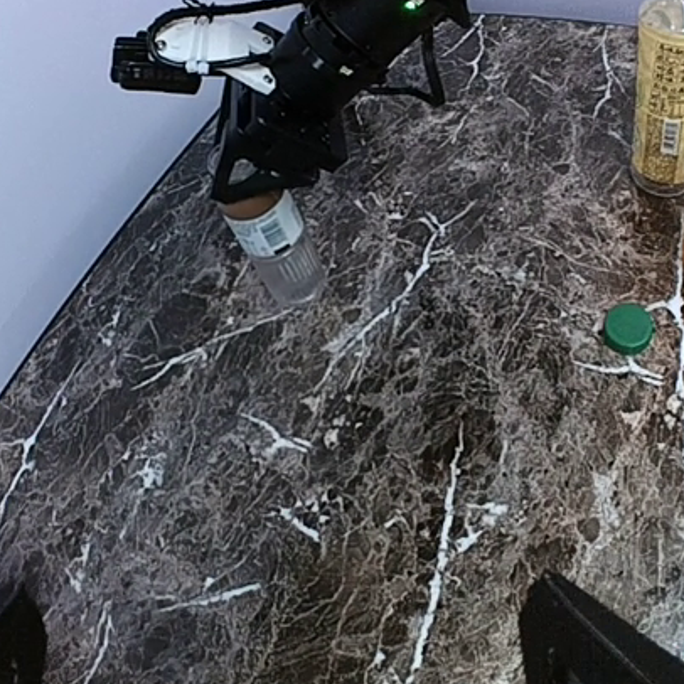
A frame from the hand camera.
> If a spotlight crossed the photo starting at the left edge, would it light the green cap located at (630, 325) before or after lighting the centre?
after
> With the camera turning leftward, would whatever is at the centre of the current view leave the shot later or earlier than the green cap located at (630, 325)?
later
